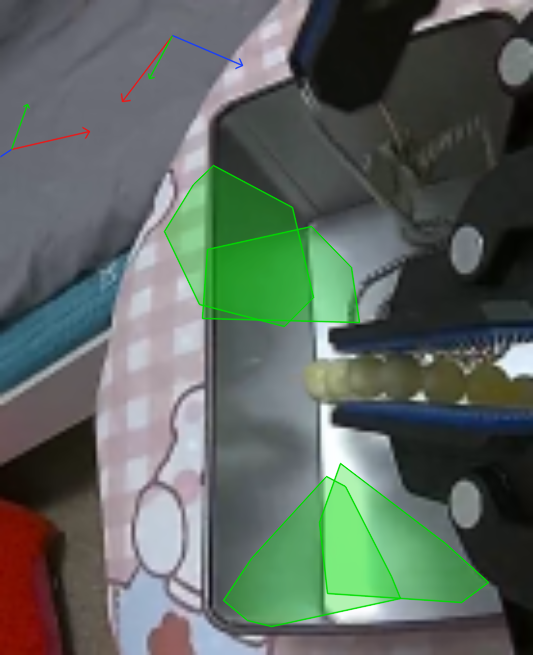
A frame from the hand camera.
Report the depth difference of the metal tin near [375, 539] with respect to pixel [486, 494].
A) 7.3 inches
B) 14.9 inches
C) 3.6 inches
C
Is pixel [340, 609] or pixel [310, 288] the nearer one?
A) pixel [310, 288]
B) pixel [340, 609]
B
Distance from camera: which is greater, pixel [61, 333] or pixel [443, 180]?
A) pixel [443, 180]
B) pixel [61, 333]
B
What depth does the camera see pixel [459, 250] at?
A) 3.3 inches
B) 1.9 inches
A
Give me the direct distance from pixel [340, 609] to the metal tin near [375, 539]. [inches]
0.9 inches.
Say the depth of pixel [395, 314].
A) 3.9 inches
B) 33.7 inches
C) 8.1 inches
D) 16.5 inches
A
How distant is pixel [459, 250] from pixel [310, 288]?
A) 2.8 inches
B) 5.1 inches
B
